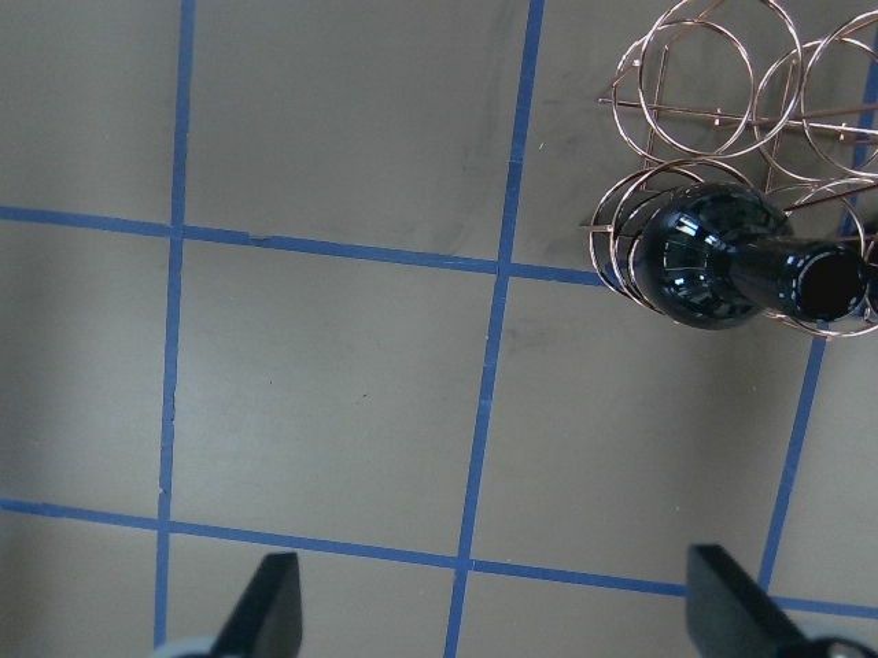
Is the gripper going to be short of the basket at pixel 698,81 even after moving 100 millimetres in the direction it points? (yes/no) Yes
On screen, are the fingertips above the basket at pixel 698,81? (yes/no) No
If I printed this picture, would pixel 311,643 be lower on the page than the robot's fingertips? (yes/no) Yes
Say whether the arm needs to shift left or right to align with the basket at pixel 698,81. right
